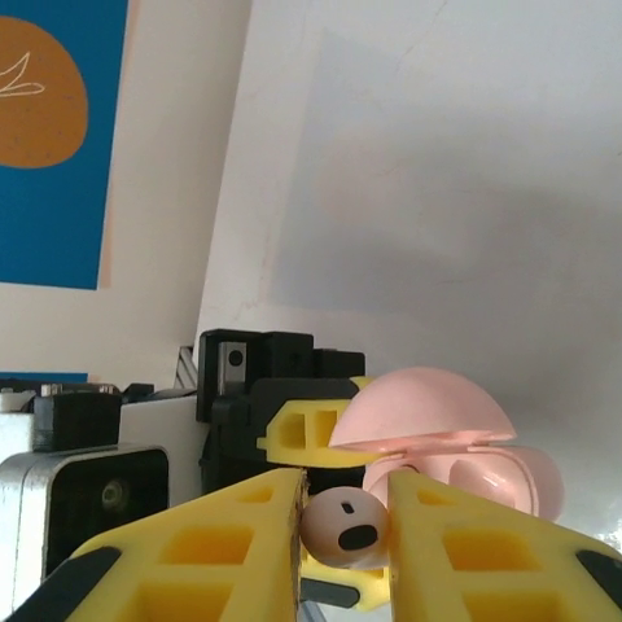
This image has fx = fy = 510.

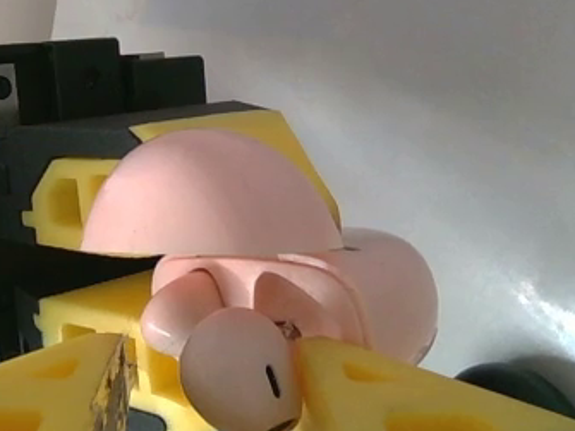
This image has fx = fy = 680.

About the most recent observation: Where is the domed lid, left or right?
left

